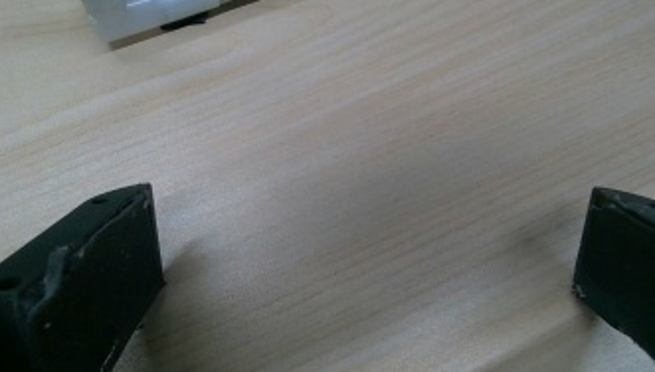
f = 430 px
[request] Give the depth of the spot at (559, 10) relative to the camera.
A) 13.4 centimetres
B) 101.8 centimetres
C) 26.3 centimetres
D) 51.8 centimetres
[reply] A
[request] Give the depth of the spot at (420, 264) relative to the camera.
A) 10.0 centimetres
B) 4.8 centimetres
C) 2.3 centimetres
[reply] A
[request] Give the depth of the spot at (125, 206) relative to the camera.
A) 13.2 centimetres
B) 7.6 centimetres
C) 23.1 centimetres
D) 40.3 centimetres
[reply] B
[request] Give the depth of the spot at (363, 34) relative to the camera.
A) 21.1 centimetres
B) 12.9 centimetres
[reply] B
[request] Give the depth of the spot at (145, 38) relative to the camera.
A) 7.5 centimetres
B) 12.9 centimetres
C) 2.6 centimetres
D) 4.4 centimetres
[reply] B
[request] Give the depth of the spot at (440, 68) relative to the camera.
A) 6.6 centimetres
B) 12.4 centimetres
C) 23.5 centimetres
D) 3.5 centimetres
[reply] B
